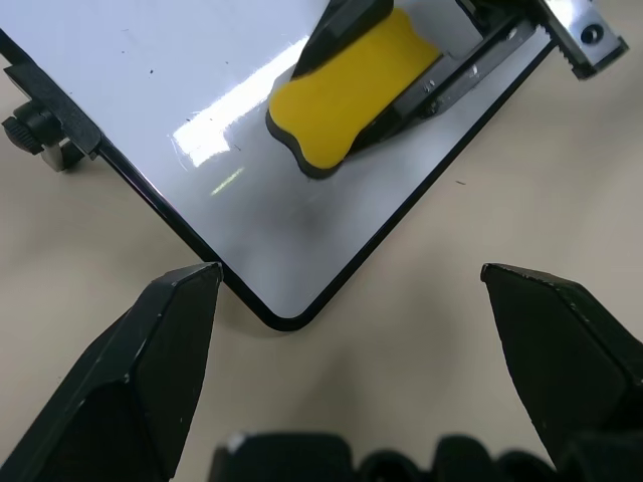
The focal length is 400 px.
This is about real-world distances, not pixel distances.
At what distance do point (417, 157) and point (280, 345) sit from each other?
9.3cm

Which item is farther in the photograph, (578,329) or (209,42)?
(209,42)

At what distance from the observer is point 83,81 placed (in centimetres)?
12.2

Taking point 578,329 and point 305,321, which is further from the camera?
point 305,321

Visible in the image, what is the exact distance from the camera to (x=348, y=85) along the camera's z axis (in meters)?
0.14

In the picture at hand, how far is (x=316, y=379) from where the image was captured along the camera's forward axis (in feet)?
0.45

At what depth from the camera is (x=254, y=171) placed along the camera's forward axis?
0.455 ft

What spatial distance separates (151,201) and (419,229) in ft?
0.34

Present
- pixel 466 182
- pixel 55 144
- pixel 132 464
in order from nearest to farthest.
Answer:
pixel 132 464, pixel 55 144, pixel 466 182

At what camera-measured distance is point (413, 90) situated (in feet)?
0.44

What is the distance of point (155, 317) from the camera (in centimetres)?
6.7

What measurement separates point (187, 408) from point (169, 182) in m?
0.08

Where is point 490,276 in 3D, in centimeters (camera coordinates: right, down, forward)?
(4.5, 0.9, 10.4)

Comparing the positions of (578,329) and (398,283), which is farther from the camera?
(398,283)

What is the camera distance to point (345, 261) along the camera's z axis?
14.7 cm

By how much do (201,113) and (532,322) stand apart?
0.383 ft

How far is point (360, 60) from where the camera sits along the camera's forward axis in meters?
0.14

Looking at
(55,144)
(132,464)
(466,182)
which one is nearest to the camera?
(132,464)

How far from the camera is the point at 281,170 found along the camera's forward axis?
0.14m

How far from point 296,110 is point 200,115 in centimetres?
3.3

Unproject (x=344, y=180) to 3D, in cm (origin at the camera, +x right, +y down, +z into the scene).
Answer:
(0.9, -2.4, 15.1)

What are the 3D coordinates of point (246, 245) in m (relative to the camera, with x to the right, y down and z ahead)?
(-0.025, 0.001, 0.134)
